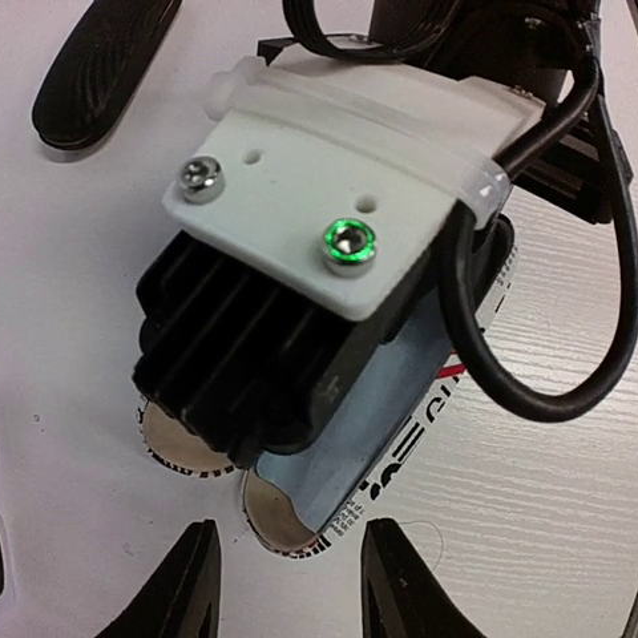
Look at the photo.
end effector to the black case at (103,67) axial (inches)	8.5
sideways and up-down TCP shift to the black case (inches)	4.6 left and 4.8 up
